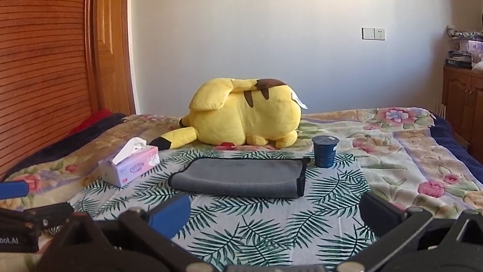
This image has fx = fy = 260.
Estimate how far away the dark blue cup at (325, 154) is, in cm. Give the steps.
Real size ≈ 8.1 cm
Endpoints: (325, 135), (325, 167)
Apparent size = 167 - 135 = 32 px
Depth = focal length · real size / apparent size = 260 · 8.1 / 32 = 65.8 cm
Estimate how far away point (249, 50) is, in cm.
178.4
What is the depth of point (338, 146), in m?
0.81
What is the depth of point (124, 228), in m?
0.07
